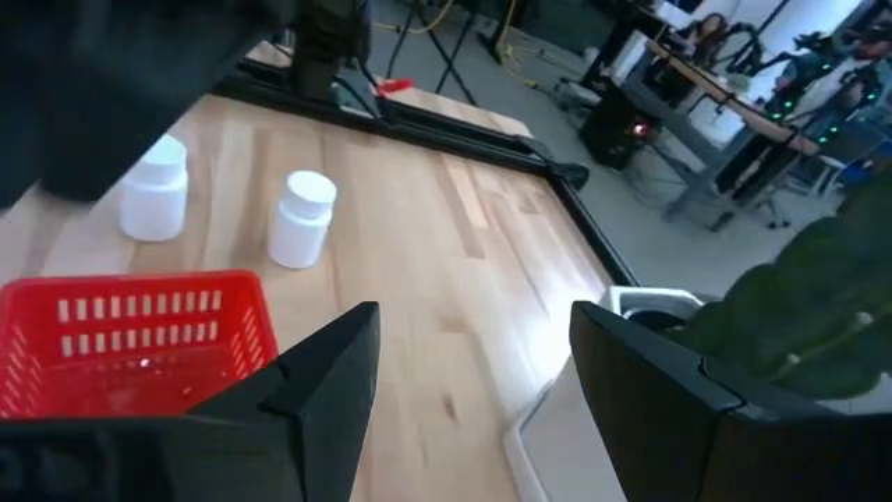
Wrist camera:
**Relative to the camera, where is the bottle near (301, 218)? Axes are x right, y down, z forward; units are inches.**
(-4.1, -0.9, 13.0)

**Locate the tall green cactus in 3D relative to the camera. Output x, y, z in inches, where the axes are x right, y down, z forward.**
(6.1, 1.4, 7.7)

